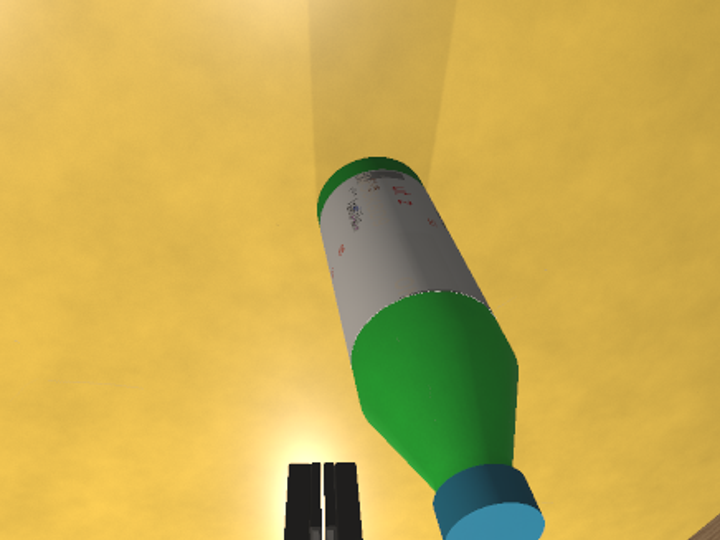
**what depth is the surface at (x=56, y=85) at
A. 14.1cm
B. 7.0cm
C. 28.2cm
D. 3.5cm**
C

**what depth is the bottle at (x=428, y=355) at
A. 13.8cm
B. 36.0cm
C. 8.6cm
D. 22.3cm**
D

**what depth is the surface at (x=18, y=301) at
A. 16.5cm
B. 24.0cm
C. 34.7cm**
C

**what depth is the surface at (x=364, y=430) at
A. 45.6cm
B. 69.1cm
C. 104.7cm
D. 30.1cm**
A

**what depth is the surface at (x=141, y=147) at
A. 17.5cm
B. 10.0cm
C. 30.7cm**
C

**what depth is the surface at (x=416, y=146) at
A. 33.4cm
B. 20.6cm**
A

